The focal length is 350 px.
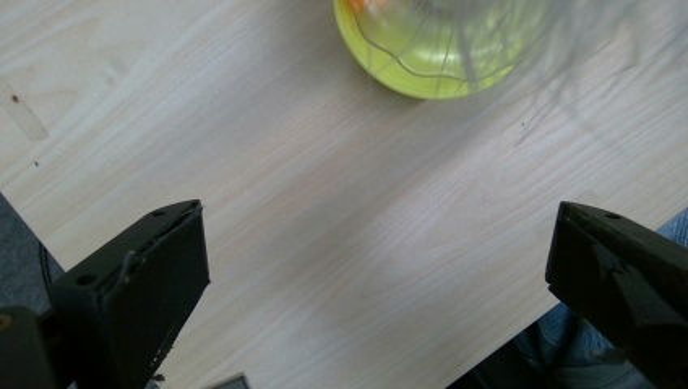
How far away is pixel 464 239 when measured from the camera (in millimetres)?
186

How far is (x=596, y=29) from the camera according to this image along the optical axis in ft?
0.606

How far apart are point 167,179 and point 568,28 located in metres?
0.222

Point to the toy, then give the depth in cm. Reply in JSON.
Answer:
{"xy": [438, 44], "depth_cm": 18.0}

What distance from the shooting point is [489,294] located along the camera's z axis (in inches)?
7.40

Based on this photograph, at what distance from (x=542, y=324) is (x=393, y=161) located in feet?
0.643

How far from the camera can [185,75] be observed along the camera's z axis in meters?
0.175

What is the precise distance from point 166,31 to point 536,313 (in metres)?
0.242

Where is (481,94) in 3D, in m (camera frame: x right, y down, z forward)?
(0.071, -0.052, 0.183)

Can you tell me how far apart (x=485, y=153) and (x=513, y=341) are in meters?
0.236

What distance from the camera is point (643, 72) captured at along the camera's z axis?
0.613ft

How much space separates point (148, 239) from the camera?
7.1 cm

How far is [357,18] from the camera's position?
0.550 ft

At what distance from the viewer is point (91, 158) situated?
174mm

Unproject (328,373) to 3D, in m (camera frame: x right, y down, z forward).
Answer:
(-0.008, 0.094, 0.185)
